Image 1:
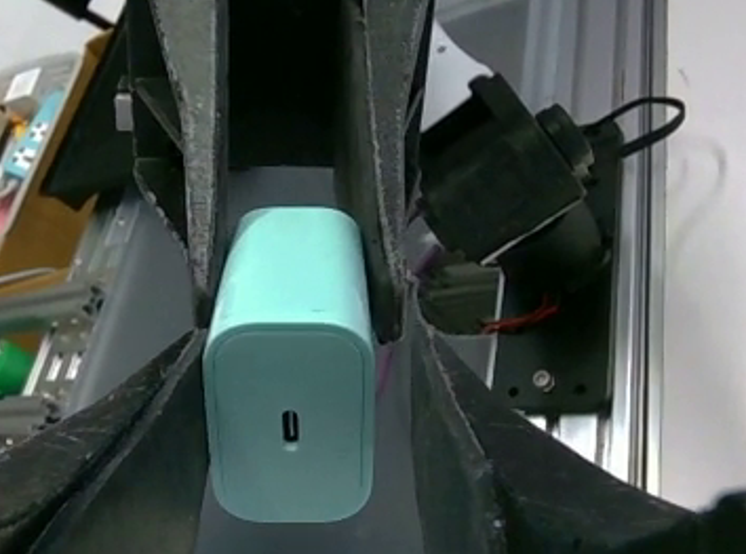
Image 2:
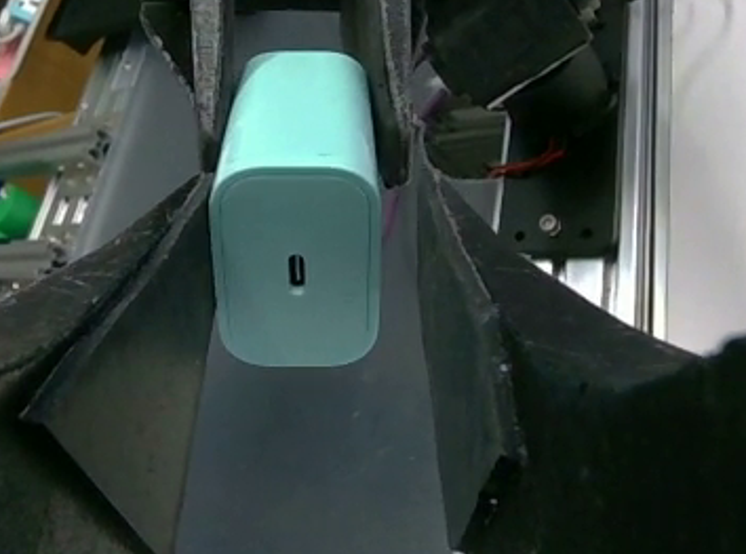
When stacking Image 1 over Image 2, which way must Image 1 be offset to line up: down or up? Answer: Up
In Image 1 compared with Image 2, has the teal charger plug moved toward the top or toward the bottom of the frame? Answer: Toward the bottom
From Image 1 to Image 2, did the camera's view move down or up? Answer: Down
